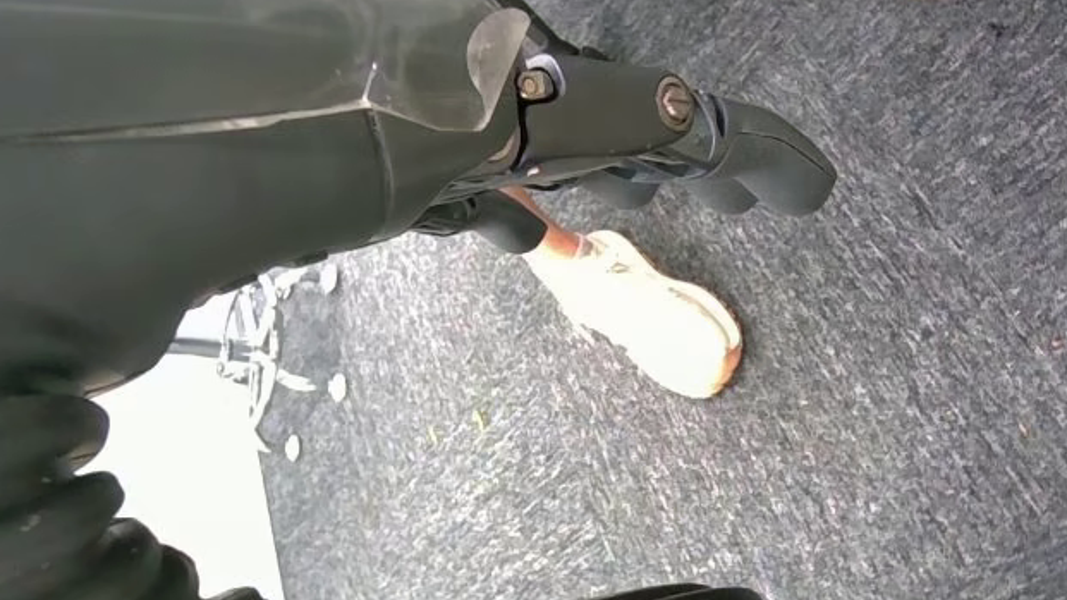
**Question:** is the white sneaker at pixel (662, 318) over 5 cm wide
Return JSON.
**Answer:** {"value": true}

